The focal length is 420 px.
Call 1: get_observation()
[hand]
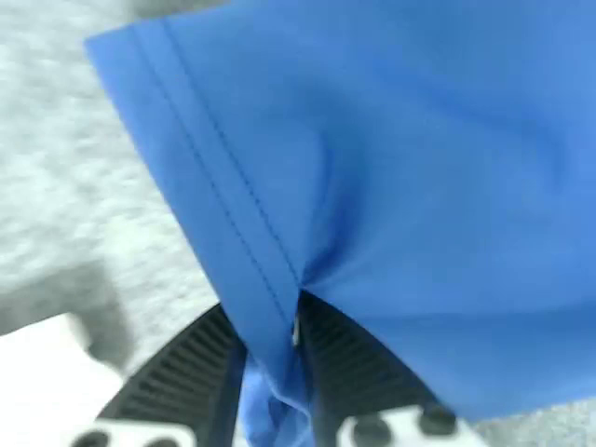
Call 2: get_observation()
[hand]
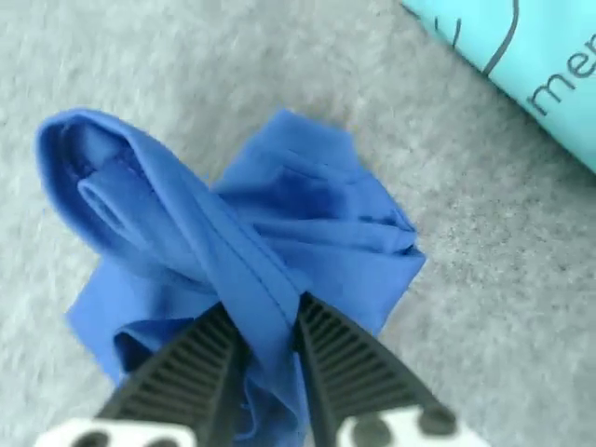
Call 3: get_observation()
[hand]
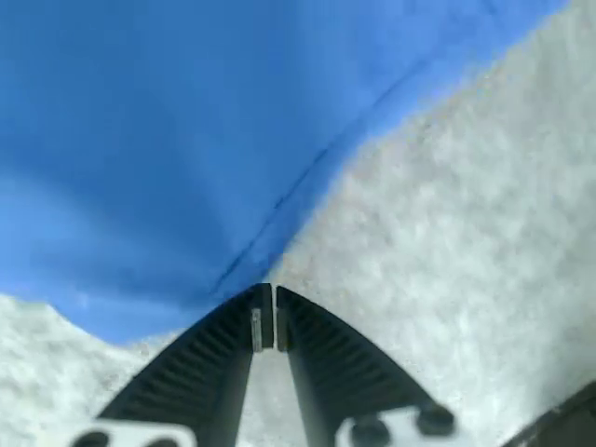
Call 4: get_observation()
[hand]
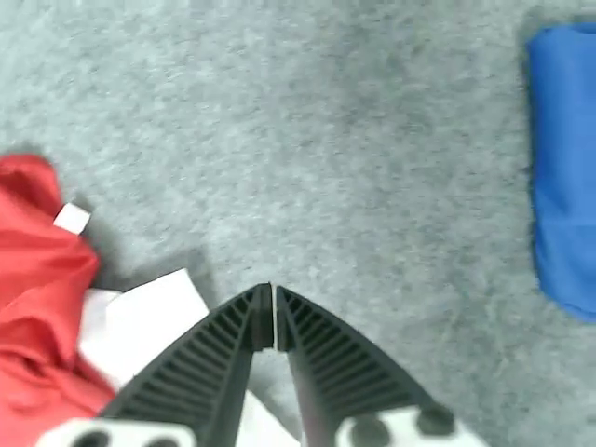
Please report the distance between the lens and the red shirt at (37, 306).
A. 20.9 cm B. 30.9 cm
A. 20.9 cm
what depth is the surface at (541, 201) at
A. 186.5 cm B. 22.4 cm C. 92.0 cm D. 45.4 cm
B. 22.4 cm
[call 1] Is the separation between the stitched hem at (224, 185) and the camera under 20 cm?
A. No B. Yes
B. Yes
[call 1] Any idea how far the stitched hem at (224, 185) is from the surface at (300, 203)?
2.3 cm
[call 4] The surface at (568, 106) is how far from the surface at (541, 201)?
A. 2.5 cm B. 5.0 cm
B. 5.0 cm
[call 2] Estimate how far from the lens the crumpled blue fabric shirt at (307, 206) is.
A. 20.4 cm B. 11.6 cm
A. 20.4 cm
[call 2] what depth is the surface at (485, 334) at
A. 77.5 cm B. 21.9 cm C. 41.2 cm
B. 21.9 cm
